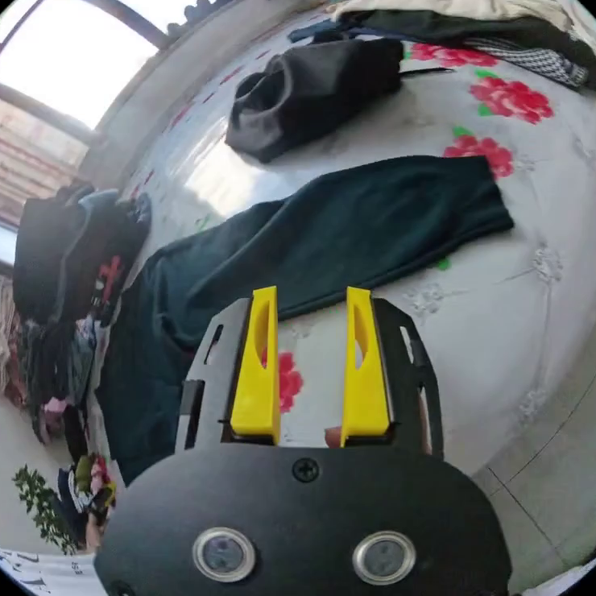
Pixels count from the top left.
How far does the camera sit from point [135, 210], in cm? 64.3 cm.
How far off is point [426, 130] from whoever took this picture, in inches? 9.9 in.
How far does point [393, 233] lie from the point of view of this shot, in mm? 238 mm.
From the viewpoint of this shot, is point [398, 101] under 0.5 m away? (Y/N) Y.
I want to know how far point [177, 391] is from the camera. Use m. 0.330 m.
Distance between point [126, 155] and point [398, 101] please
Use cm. 187.5 cm.
